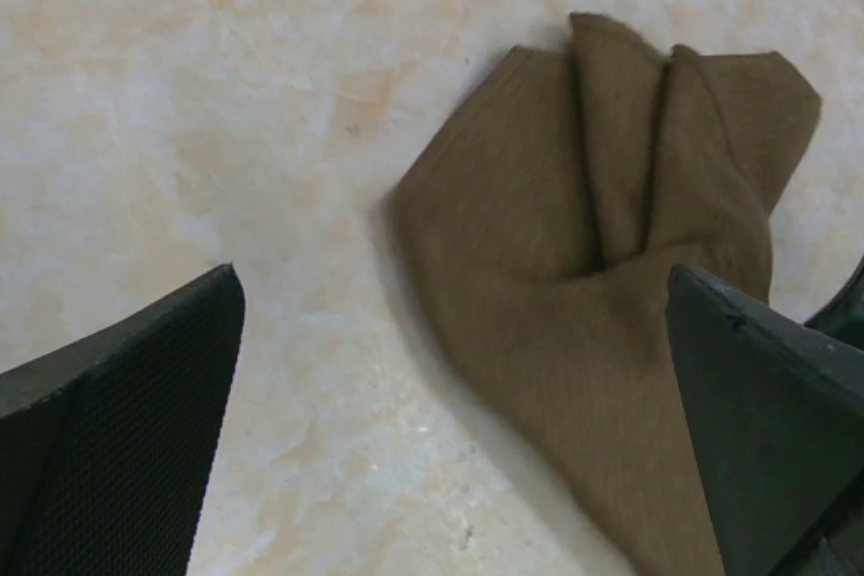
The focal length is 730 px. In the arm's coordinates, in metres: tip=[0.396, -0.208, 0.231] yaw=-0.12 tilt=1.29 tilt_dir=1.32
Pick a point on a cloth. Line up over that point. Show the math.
Cloth: pixel (598, 174)
Where the gripper would land: (260, 394)
Gap right in the image ~ 0.179 m
Gap up in the image ~ 0.133 m
Image right, in the arm's axes = (cos(yaw), sin(yaw)) = (cos(-0.12), sin(-0.12)) = (0.993, -0.120)
Image up, in the arm's axes = (-sin(yaw), cos(yaw)) = (0.120, 0.993)
Move = gap right * image right + gap up * image up = 0.179 * (0.993, -0.120) + 0.133 * (0.120, 0.993) = (0.194, 0.111) m
Goal = tip + move = (0.396, -0.208) + (0.194, 0.111) = (0.590, -0.097) m
Length of the move = sqrt(0.194**2 + 0.111**2) = 0.224 m
Lined up to begin with (within 0.02 m)? 0.224 >= 0.02, so no
